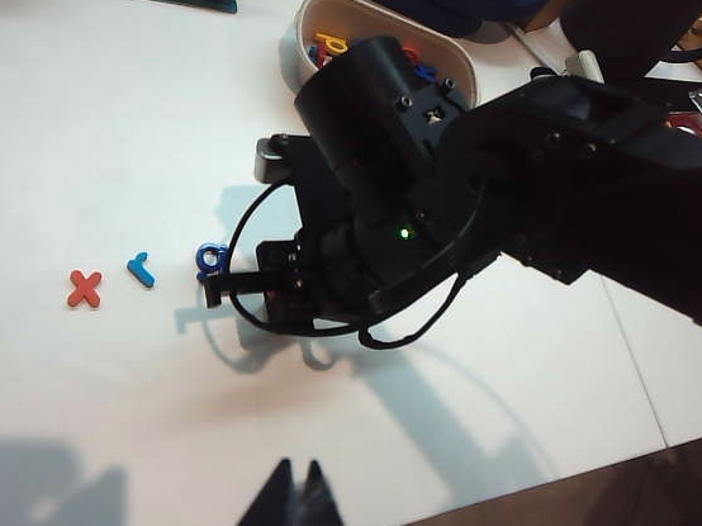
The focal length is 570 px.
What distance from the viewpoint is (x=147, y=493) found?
36.2 centimetres

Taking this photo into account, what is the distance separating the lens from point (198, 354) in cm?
40.7

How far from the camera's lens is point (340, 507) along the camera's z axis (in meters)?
0.402

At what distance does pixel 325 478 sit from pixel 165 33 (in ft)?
1.293

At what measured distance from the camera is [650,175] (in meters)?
0.176

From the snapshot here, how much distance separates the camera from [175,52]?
19.74 inches

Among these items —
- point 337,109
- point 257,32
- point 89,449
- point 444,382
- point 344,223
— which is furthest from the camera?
point 257,32

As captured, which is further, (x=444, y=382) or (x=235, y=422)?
(x=444, y=382)

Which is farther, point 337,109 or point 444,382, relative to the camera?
point 444,382

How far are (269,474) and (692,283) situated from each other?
303 mm

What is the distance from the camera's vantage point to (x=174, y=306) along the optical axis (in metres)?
0.414

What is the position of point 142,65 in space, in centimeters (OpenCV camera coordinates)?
(-17.5, -16.6, 48.4)

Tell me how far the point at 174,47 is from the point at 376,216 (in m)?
0.334

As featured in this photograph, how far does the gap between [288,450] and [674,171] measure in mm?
315

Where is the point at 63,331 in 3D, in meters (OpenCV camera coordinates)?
(-0.187, 0.045, 0.380)

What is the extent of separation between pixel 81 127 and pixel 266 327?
22.6 cm

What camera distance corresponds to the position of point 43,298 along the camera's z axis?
382 millimetres

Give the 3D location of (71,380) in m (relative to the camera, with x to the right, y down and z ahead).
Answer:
(-0.177, 0.075, 0.370)

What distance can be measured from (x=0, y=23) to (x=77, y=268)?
0.214 metres

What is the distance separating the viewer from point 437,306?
1.650 feet

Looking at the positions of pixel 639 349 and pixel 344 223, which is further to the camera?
pixel 639 349

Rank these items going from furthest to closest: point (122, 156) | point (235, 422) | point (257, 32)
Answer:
1. point (257, 32)
2. point (122, 156)
3. point (235, 422)

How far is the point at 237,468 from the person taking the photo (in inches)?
15.25
